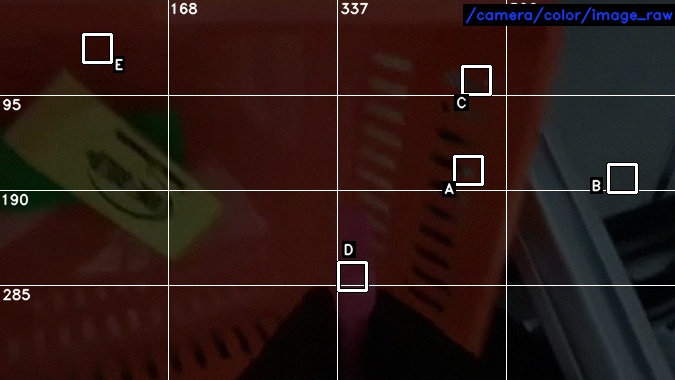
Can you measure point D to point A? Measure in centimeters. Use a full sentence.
The segment joining point D and point A has a length of 5.7 cm.
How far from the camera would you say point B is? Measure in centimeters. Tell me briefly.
The camera depth at point B is 167.0 cm.
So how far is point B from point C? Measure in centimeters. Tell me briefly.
Point B and point C are 175.0 cm apart.
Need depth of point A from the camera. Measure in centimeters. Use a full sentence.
The range from the camera to point A is 13.7 cm.
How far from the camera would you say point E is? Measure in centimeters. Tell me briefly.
Measured from the camera, point E is 12.5 cm away.
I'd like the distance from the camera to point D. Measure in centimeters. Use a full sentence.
The distance between the lens and point D is 9.3 cm.
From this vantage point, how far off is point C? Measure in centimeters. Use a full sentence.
The camera sees point C at a depth of 12.7 cm.
